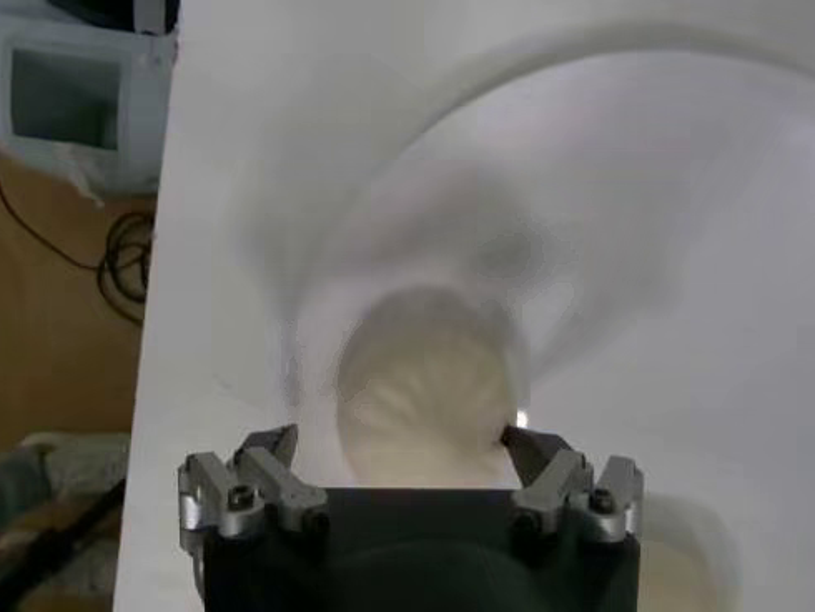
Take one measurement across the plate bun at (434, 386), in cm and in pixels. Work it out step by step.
Physical span ~ 8.0 cm
Opposite edges: (335, 386), (518, 386)
Span in pixels = 518 - 335 = 183 px
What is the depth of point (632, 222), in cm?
24.9
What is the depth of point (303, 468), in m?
0.253
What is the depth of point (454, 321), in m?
0.253
